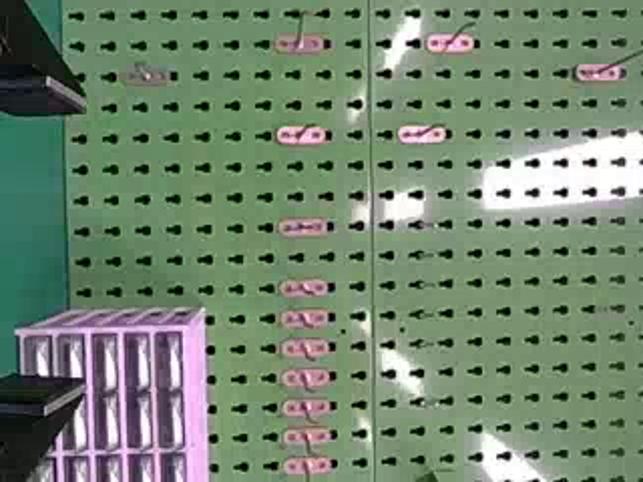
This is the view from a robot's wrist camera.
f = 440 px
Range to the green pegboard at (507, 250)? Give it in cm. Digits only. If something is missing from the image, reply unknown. 78.4
